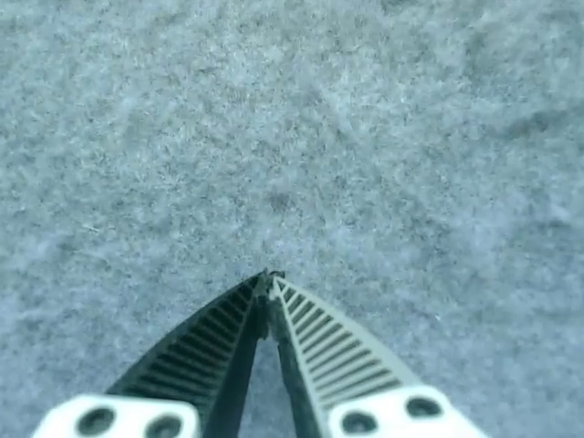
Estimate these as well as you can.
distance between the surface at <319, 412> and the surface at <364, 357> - 0.018 m.
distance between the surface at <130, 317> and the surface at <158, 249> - 0.025 m.
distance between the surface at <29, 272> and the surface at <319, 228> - 0.103 m.
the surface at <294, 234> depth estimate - 0.139 m.
